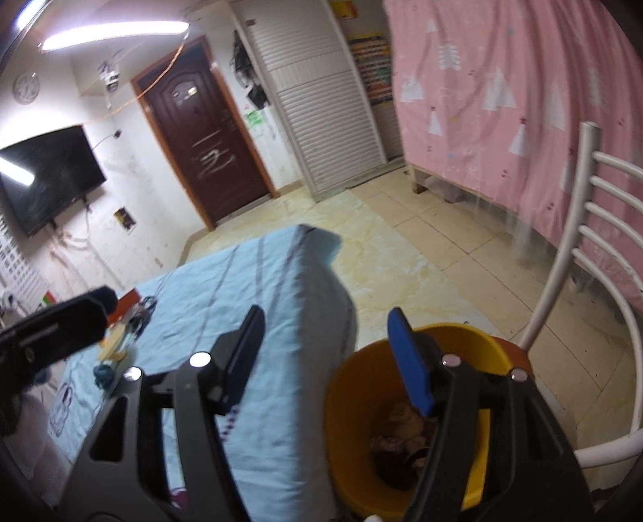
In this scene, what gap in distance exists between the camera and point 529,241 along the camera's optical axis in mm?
841

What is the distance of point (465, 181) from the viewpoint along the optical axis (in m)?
1.16

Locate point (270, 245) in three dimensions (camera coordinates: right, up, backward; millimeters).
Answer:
(-73, 10, -325)

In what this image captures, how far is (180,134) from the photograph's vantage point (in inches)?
82.17

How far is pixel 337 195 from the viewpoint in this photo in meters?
2.19

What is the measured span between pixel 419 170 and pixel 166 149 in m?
2.43

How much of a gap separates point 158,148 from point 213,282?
2.62 m

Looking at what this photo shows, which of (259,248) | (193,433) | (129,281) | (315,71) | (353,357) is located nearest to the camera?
(193,433)

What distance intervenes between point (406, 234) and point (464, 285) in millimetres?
529

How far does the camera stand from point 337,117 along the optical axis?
6.087 ft

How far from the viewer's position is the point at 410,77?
116.7cm

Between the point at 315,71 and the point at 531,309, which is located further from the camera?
the point at 315,71

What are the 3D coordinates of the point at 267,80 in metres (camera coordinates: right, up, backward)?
(-0.449, 1.341, -1.547)

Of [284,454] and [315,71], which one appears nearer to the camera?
[284,454]

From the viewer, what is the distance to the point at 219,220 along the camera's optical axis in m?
2.69

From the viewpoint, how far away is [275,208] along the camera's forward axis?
8.080 feet

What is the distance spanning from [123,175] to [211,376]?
8.213 ft

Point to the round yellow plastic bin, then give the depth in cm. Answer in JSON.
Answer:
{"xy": [354, 402], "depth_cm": 29.2}
